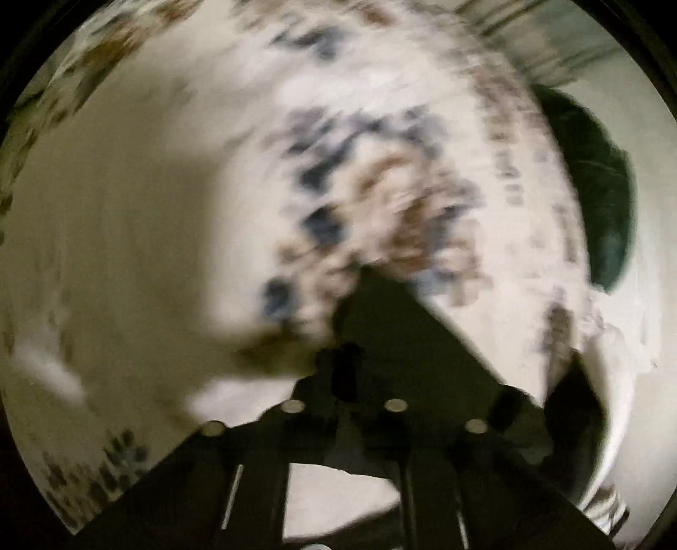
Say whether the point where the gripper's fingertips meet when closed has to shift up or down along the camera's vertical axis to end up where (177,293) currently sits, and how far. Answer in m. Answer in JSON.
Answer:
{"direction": "up", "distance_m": 0.031}

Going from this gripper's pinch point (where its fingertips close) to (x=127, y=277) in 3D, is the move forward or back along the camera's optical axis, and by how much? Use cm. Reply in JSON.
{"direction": "back", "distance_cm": 3.1}

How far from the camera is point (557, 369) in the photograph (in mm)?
261

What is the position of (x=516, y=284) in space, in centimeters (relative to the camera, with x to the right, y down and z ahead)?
(21.5, -0.1, 26.6)

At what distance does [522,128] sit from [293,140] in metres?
0.517

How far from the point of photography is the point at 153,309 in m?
0.105

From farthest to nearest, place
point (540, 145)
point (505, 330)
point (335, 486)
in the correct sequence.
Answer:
point (540, 145), point (505, 330), point (335, 486)

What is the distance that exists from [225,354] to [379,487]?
0.156m

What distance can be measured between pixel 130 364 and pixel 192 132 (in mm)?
134

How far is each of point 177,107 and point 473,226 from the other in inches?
10.24

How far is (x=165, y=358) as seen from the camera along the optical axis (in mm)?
106

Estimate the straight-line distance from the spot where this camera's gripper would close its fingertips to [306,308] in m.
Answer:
0.032

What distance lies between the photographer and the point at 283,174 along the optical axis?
0.141 meters

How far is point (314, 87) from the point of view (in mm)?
146

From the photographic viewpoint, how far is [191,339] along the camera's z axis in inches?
4.47

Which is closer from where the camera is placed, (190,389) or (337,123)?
(190,389)

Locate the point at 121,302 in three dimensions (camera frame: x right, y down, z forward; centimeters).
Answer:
(-11.2, 0.9, 9.7)

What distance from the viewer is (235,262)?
5.00 inches

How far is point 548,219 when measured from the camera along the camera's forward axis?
34.5 cm

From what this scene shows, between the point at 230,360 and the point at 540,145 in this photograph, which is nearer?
the point at 230,360

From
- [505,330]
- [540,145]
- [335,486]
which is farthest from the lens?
[540,145]

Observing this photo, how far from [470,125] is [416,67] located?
0.091 meters

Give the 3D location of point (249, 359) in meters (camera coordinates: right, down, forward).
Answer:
(-0.048, 0.039, 0.127)

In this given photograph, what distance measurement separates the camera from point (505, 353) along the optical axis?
24.9 centimetres

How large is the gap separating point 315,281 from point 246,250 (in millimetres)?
43

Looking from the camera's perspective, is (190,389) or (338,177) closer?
(190,389)

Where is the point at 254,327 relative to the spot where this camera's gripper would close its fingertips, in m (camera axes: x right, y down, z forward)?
(-0.045, -0.012, 0.000)
